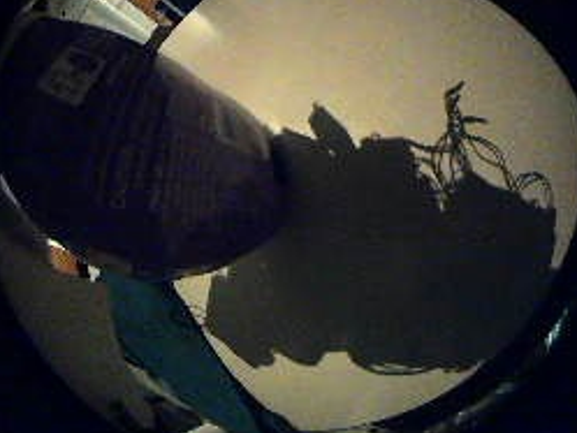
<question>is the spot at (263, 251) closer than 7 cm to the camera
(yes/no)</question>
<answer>no</answer>
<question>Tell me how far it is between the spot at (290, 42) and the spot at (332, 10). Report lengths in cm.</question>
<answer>6.3 cm</answer>
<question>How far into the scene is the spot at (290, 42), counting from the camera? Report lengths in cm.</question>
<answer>10.8 cm</answer>
